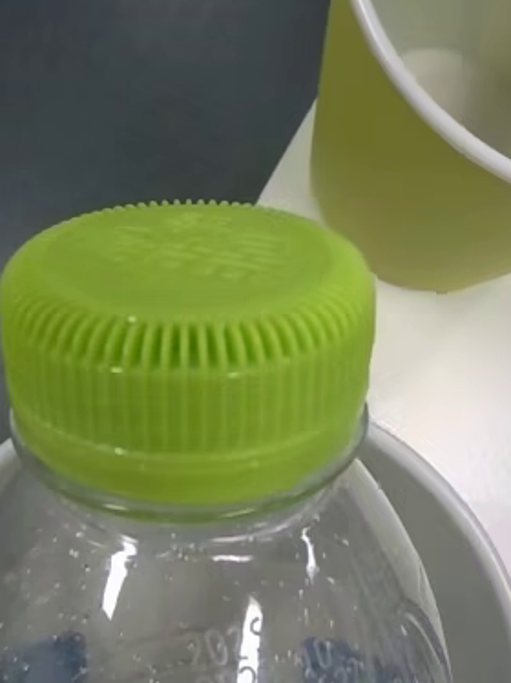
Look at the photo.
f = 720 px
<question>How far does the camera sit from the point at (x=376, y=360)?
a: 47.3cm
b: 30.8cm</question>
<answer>a</answer>
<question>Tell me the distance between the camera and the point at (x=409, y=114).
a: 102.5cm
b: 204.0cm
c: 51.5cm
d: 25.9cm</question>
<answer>d</answer>
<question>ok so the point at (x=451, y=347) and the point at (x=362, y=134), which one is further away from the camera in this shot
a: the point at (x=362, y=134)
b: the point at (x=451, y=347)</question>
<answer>b</answer>
